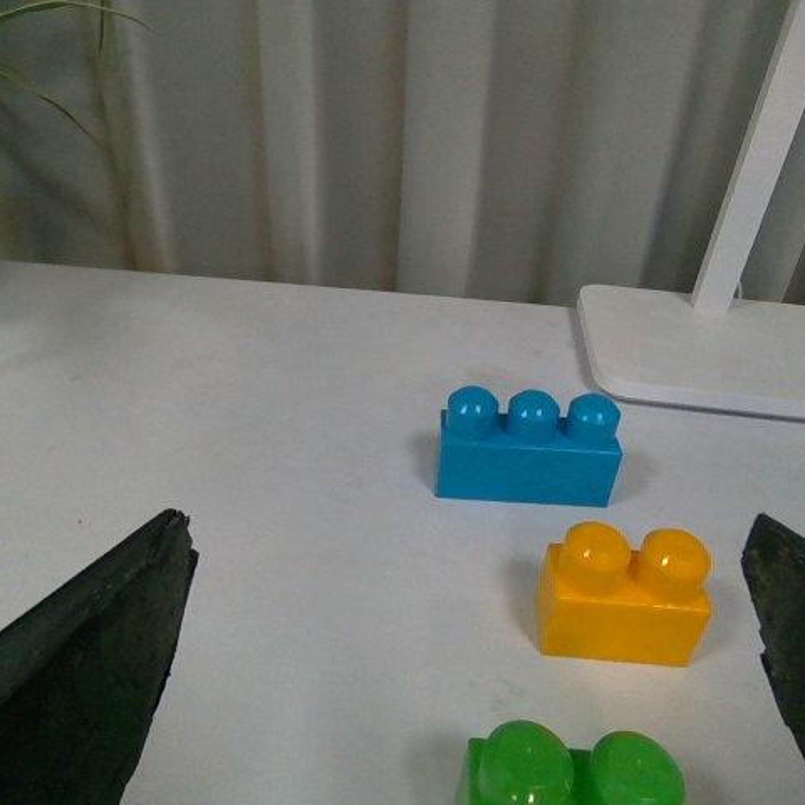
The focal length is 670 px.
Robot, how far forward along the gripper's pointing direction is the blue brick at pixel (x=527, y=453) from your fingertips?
8.4 inches more.

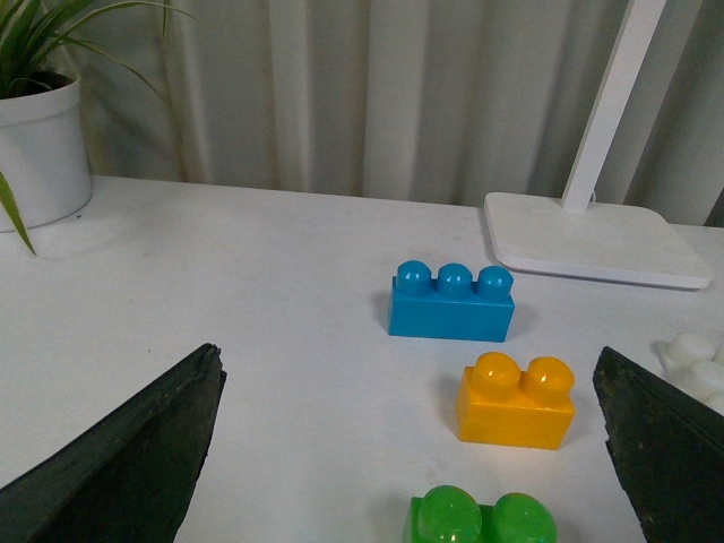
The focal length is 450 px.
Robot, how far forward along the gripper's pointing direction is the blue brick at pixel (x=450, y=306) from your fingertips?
8.4 inches more.

